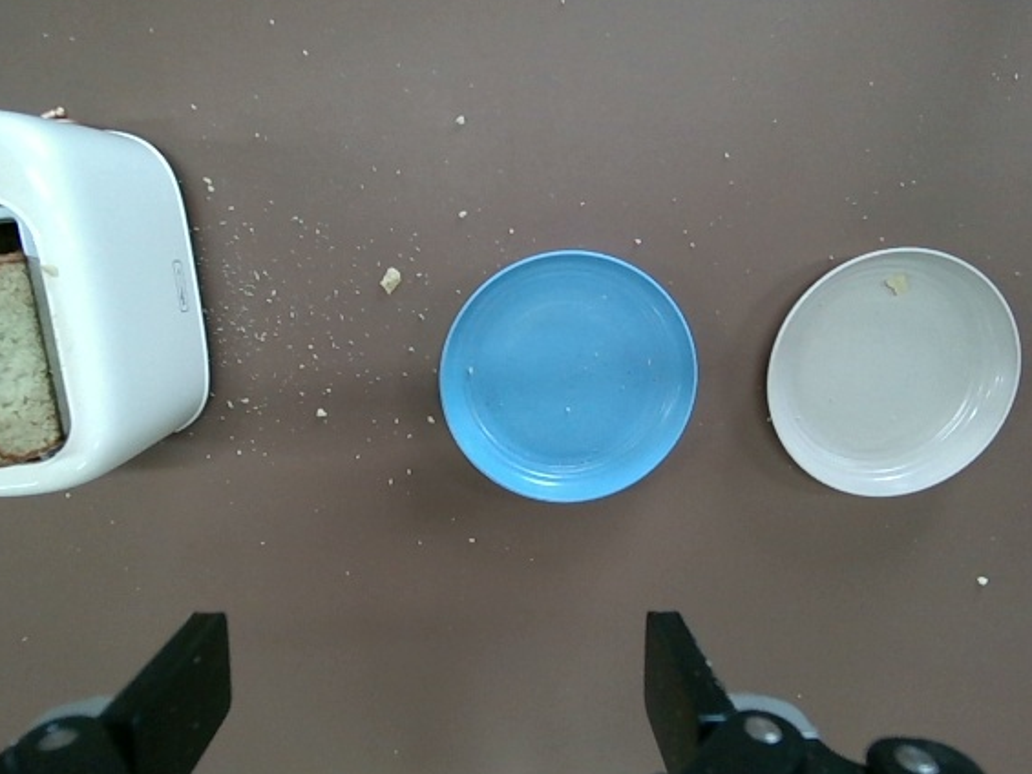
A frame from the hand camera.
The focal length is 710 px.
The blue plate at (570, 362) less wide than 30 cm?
yes
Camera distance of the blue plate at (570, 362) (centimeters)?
55.7 cm
